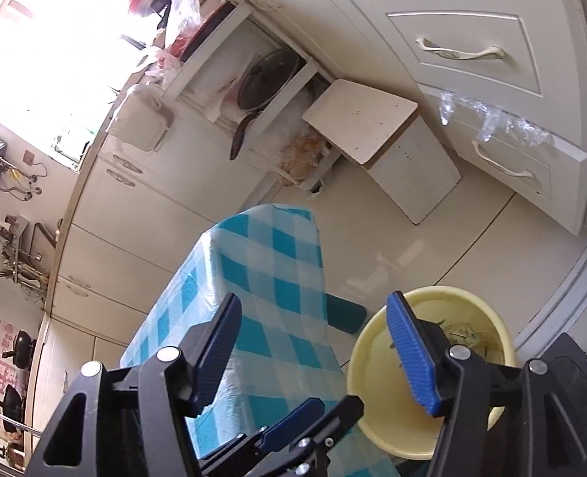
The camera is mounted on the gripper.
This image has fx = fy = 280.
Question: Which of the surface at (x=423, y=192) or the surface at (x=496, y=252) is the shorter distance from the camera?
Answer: surface at (x=496, y=252)

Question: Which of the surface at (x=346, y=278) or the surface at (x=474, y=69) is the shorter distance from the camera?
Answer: surface at (x=474, y=69)

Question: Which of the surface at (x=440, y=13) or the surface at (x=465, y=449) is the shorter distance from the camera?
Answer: surface at (x=465, y=449)

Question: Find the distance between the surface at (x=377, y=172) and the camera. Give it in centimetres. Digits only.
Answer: 54.1

